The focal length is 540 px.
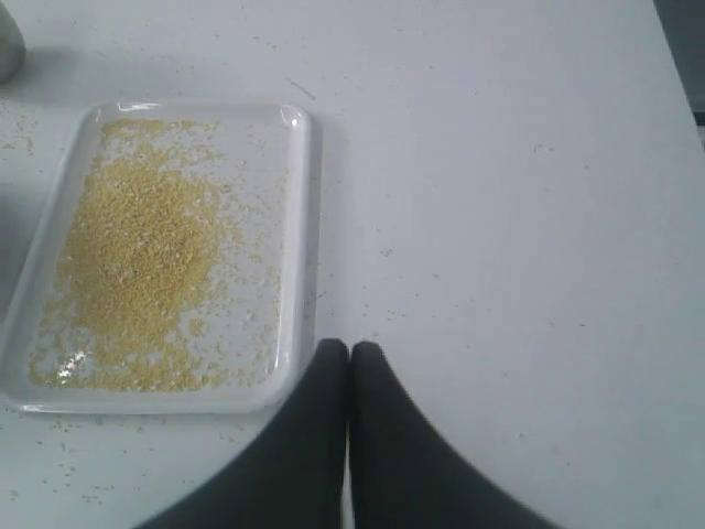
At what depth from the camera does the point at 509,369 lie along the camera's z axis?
360 mm

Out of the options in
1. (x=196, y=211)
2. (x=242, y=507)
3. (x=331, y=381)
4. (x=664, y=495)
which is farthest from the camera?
(x=196, y=211)

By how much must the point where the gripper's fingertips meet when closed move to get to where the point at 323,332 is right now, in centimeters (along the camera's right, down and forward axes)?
(-1.8, 3.1, 25.3)

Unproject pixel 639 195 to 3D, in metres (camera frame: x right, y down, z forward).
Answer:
(0.226, -0.035, 0.430)

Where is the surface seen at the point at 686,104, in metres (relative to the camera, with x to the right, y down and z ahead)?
(0.294, -0.120, 0.480)

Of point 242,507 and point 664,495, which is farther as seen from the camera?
point 664,495

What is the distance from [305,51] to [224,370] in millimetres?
313

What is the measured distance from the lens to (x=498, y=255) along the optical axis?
1.324 ft

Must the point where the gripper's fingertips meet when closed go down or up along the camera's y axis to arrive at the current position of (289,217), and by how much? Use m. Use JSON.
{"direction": "up", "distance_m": 0.050}

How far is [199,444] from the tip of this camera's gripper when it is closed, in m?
0.254

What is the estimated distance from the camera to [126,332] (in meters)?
0.373

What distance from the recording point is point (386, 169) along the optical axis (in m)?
0.446

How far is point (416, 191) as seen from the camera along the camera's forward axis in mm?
434

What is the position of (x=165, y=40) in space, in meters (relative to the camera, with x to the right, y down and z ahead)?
(-0.178, -0.193, 0.527)

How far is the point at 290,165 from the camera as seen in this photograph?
446mm

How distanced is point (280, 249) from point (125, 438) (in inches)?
6.27

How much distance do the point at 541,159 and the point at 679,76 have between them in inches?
6.90

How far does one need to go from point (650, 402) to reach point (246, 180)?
12.87 inches

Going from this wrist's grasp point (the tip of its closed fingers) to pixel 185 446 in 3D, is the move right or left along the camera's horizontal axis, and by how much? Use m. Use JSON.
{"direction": "left", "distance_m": 0.101}

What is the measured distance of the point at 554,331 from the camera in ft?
1.225

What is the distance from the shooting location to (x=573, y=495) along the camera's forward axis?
0.321 meters

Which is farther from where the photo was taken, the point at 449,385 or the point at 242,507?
the point at 449,385

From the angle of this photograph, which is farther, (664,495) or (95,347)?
(95,347)

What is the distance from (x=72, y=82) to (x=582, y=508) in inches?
20.46

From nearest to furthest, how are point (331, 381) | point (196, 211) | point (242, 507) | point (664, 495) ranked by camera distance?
1. point (242, 507)
2. point (331, 381)
3. point (664, 495)
4. point (196, 211)

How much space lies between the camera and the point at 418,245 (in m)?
0.409

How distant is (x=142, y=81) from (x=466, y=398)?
1.278 feet
